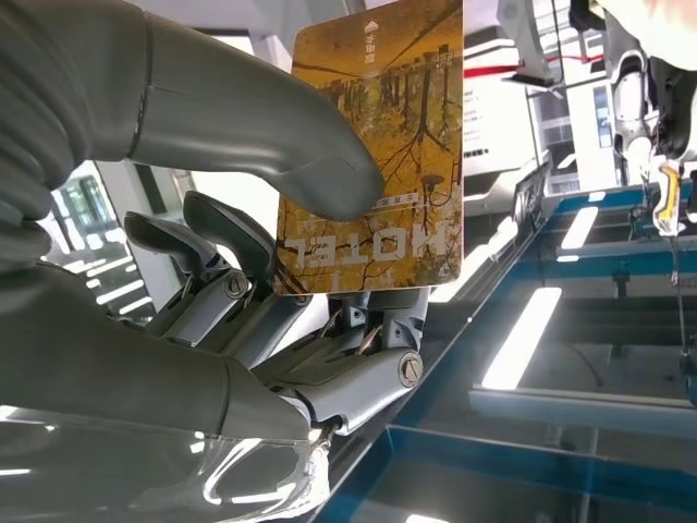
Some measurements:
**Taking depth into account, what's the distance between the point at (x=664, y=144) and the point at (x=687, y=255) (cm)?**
223.6 centimeters.

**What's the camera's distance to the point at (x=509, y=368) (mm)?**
2773 millimeters.

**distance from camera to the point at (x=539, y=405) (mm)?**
2287 millimeters.

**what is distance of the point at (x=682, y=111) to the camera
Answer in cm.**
150.7 centimeters.

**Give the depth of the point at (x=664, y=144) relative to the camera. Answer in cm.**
159.0 centimeters.

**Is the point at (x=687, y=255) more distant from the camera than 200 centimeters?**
Yep.

